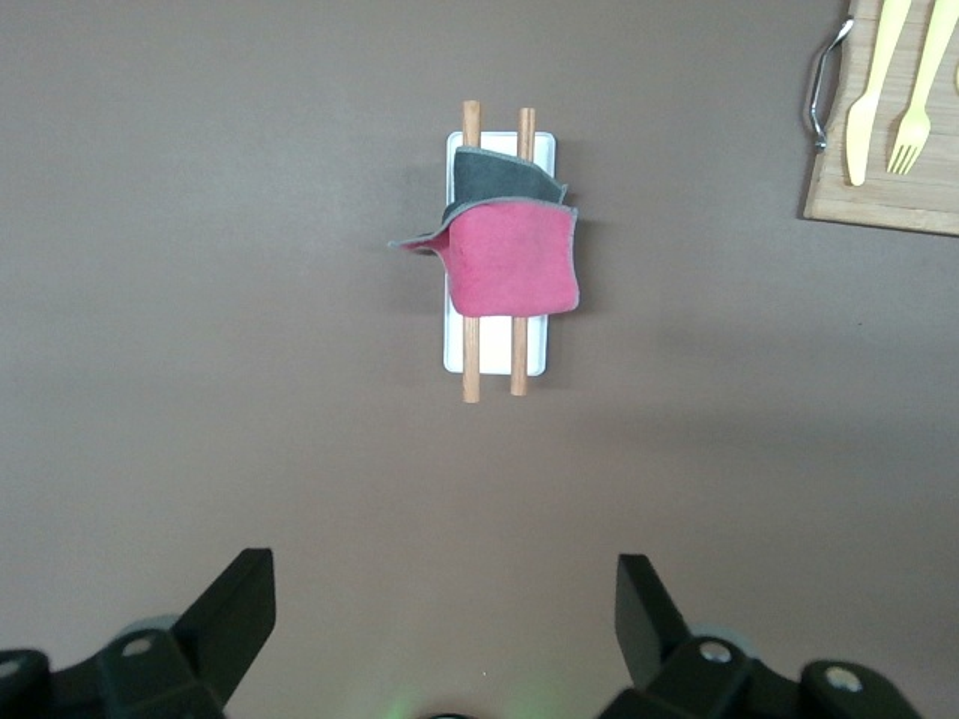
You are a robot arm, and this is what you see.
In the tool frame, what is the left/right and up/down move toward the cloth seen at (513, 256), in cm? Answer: Just 3.3 cm to the right and 12.4 cm up.
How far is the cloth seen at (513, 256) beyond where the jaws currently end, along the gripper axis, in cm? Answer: Approx. 32.5 cm.
